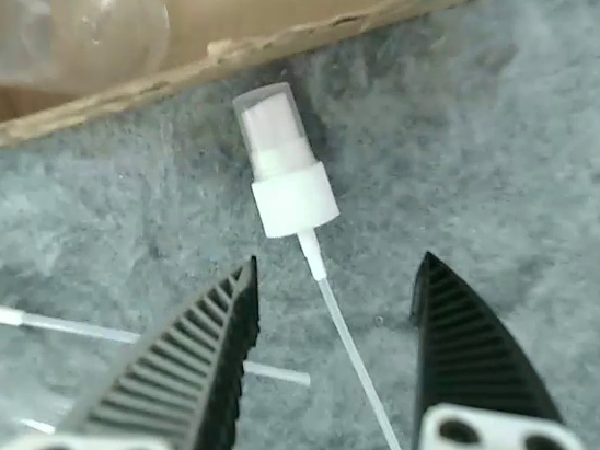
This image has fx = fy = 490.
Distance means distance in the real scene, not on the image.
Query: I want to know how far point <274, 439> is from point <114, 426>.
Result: 9.6cm.
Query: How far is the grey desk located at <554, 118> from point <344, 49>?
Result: 6.7cm.
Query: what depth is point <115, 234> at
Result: 15.4cm.
